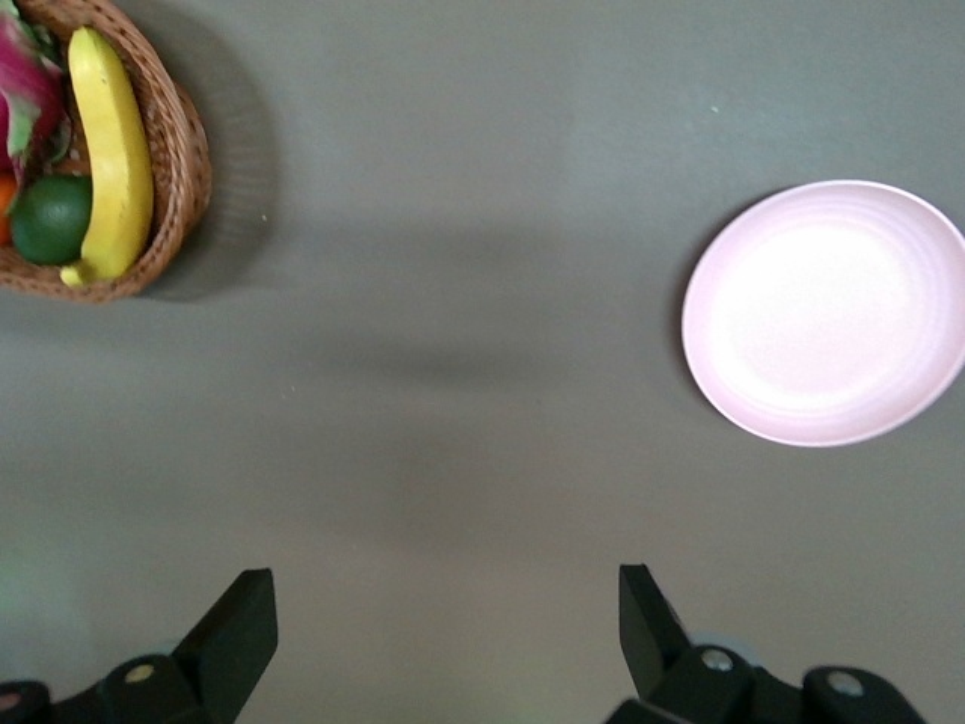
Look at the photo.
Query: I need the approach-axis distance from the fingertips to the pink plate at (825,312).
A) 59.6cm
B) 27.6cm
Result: B
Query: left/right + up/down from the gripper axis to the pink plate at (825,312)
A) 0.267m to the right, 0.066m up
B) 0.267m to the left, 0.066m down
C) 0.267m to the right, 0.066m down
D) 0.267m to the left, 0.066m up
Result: A
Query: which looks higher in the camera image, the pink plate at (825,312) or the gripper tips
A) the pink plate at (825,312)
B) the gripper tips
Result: A
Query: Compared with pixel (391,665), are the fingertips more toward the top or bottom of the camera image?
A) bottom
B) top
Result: B
